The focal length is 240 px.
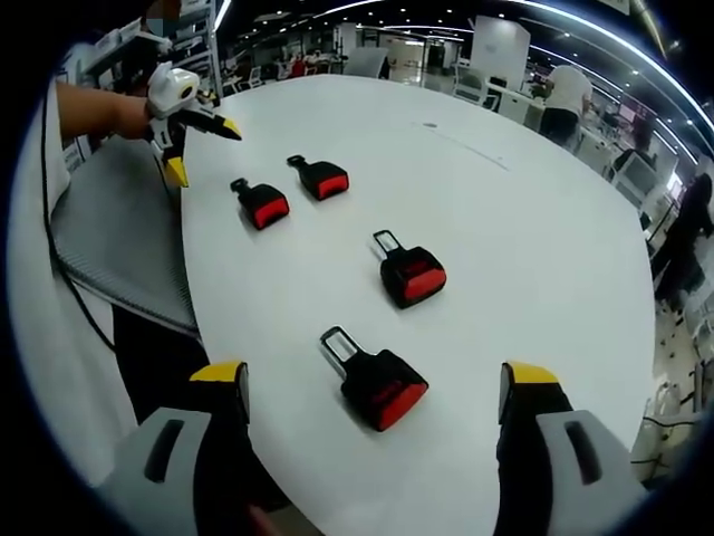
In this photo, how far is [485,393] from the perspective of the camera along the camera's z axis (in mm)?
164

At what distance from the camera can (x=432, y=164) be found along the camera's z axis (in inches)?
16.62

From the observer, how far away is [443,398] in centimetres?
16.5

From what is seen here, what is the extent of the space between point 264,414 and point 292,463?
46mm

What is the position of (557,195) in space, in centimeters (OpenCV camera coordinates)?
(47.3, -17.7, 41.5)

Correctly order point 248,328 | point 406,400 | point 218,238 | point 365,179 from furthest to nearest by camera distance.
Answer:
point 365,179, point 218,238, point 248,328, point 406,400

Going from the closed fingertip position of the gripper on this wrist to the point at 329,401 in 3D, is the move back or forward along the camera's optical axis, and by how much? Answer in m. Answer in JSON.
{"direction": "forward", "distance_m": 0.037}

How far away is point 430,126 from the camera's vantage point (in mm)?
577

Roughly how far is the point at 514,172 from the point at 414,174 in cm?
29.3

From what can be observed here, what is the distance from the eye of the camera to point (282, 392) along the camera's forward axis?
0.539ft

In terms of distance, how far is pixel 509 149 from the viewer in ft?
1.854

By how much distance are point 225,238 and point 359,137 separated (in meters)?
0.371

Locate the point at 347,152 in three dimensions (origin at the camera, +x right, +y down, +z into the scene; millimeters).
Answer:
(-33, -232, 433)

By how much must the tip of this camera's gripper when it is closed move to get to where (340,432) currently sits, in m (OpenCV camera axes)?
(-0.021, 0.062, 0.021)

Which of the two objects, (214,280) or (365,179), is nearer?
(214,280)

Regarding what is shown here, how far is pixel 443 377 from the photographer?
0.176 m

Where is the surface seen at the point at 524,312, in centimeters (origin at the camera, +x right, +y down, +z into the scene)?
(17.9, 4.9, 21.6)

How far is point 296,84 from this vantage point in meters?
1.013

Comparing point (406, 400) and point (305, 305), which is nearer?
point (406, 400)

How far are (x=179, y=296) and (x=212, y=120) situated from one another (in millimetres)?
289

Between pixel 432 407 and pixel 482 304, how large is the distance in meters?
0.119

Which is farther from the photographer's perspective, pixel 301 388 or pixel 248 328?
pixel 248 328

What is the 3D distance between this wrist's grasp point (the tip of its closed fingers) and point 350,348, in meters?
0.069

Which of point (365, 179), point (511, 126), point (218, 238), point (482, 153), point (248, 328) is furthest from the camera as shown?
point (511, 126)

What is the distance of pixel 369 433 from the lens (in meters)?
0.147

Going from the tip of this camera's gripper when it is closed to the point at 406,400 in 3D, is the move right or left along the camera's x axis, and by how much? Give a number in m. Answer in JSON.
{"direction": "right", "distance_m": 0.026}
